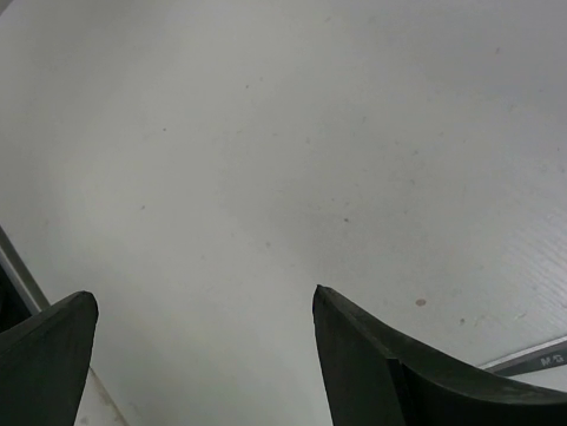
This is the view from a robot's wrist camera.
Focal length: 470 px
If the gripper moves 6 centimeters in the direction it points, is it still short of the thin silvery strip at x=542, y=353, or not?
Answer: No.
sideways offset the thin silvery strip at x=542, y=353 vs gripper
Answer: Right 0.182 meters.
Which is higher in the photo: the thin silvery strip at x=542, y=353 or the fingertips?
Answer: The fingertips.
